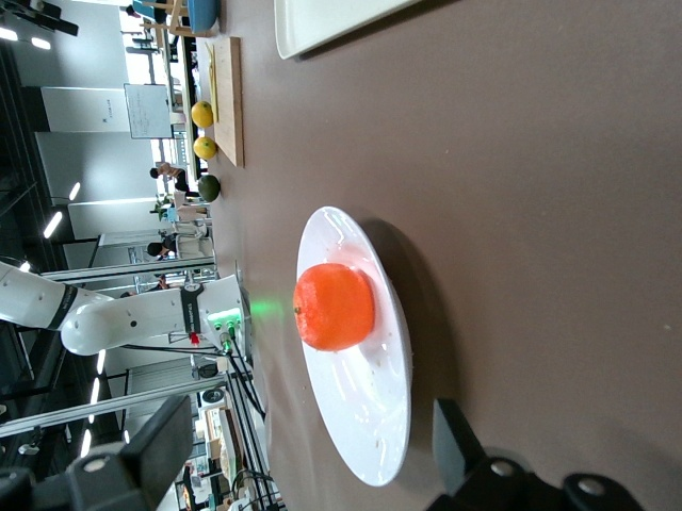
The range from the camera to the point at [343, 59] is 354 mm.
From the lens, the point at [295, 363] is about 623 mm away.
In this image, the depth of the point at [437, 328] is roughly 267 mm.
Comparing how far the point at [288, 116] and the point at [395, 182] are from the camera, the nearer is the point at [395, 182].
Seen from the camera, the point at [326, 22] lies at a depth of 369 mm.
